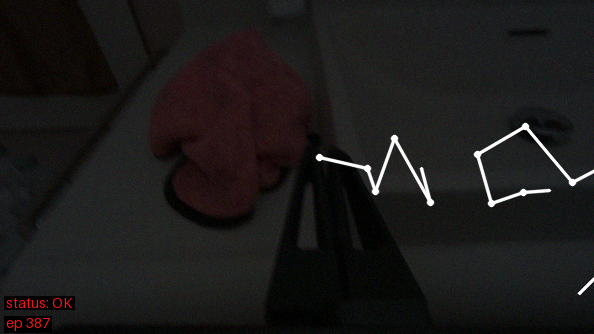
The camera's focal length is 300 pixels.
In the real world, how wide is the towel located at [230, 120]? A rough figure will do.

Approximately 6 inches

